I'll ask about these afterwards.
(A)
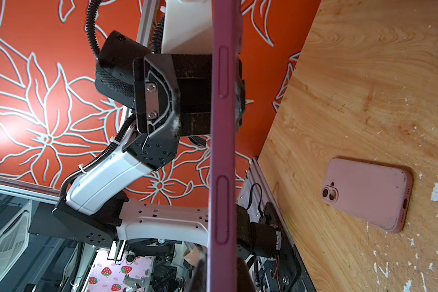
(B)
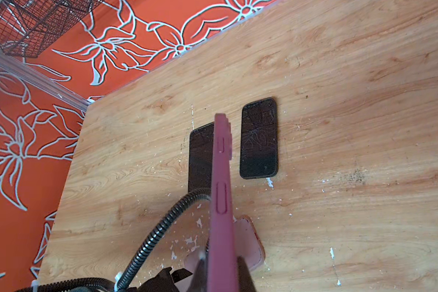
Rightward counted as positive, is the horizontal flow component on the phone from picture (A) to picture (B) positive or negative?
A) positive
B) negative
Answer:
B
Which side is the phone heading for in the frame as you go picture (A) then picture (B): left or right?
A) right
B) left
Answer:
B
